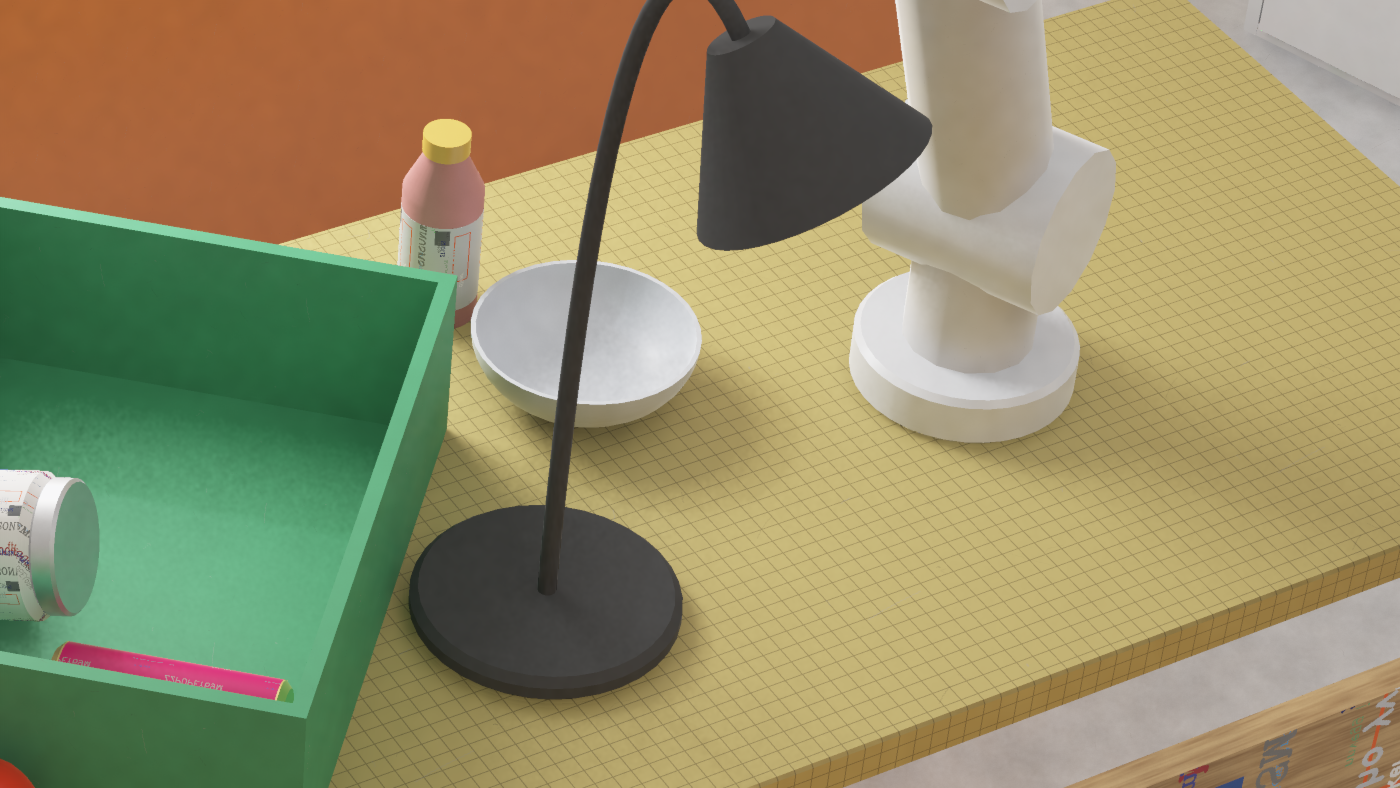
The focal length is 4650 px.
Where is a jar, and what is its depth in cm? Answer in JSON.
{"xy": [46, 545], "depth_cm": 257.3}
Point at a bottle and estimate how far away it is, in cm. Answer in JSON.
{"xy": [444, 212], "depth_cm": 288.6}
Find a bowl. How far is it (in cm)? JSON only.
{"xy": [619, 349], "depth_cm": 293.7}
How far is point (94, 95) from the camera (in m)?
3.199
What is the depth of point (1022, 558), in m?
2.824
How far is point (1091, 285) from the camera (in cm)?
304.2
